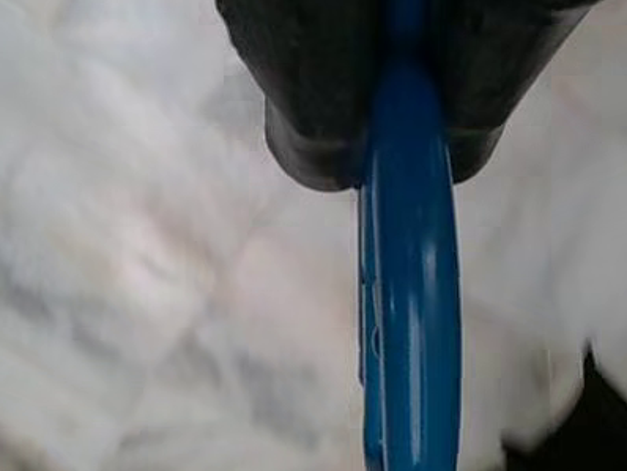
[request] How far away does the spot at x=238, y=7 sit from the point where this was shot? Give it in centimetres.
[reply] 6.3 cm or so.
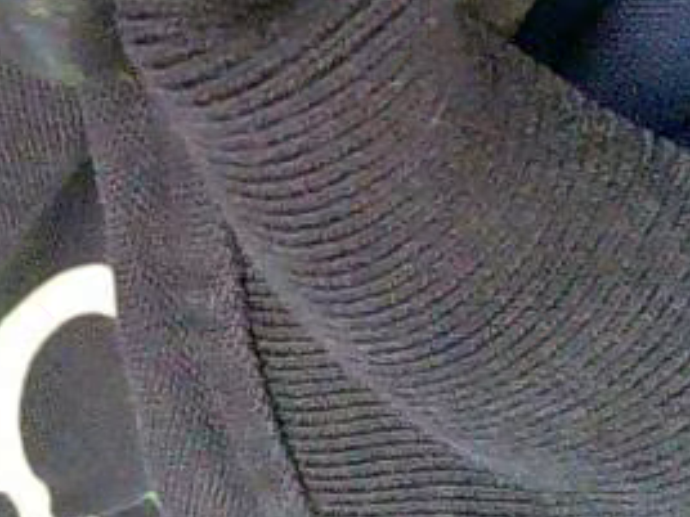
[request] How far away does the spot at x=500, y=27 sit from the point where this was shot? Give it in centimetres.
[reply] 7.7 cm or so.
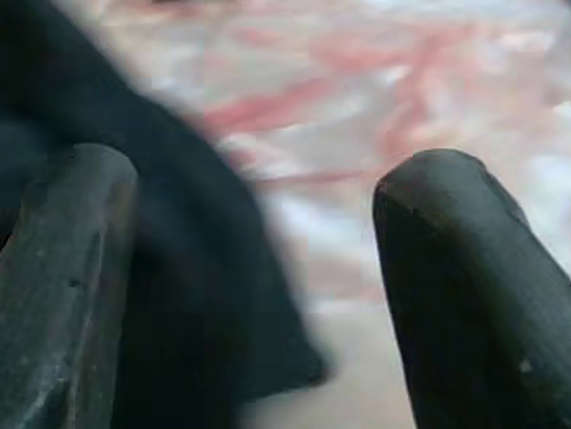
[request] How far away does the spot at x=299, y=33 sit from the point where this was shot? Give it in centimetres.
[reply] 33.2 cm or so.
